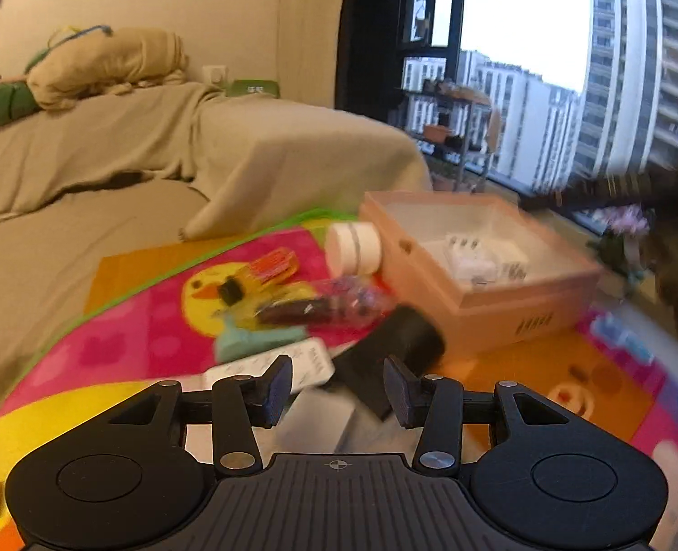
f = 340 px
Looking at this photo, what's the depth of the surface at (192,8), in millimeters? The camera is 790mm from the surface at (192,8).
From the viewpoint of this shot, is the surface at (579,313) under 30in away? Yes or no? yes
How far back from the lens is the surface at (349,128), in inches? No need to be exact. I'd say 17in.
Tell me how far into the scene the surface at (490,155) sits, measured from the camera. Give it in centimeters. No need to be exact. About 210cm.
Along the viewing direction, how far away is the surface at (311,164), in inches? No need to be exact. The depth is 16in.
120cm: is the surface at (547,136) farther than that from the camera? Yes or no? yes
